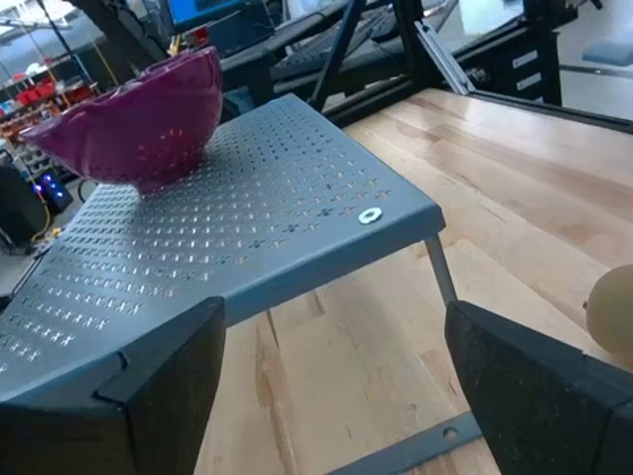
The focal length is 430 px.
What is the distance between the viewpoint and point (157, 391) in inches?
2.59

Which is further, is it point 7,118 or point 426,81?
point 7,118

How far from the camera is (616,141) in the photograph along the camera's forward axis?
15.88 inches

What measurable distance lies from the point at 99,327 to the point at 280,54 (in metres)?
0.922

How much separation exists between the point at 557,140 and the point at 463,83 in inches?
10.75

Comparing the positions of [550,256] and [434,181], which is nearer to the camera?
[550,256]

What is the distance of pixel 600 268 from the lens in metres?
0.295

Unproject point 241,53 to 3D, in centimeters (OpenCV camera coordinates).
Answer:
(-18.2, -44.8, 103.3)

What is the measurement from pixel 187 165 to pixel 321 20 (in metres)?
0.757

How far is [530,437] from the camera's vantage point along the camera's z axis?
76 millimetres

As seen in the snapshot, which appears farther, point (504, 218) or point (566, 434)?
point (504, 218)

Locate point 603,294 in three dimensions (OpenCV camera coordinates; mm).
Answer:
(155, 31, 236)

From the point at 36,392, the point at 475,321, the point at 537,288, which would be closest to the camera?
the point at 475,321

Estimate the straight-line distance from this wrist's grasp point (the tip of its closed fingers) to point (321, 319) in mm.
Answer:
240

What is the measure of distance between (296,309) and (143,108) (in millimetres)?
200

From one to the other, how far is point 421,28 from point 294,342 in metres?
0.584

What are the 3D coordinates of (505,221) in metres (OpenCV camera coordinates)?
(0.158, -0.014, 0.363)

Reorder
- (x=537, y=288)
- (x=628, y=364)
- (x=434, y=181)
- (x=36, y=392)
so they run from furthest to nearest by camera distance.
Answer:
(x=434, y=181) → (x=537, y=288) → (x=628, y=364) → (x=36, y=392)

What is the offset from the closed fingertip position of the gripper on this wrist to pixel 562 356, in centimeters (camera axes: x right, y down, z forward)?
(3.7, 0.1, -3.4)

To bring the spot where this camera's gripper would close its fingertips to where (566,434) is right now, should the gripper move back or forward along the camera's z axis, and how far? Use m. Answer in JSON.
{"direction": "back", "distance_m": 0.042}

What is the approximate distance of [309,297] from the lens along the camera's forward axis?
14.82 inches

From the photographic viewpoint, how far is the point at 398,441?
0.794 ft

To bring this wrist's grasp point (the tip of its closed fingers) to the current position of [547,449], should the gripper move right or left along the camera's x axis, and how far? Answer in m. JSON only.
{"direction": "right", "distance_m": 0.033}

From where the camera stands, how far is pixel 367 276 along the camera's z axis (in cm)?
37.1

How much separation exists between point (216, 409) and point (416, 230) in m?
0.226

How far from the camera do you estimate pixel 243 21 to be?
1100 mm

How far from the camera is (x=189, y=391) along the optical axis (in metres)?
0.079
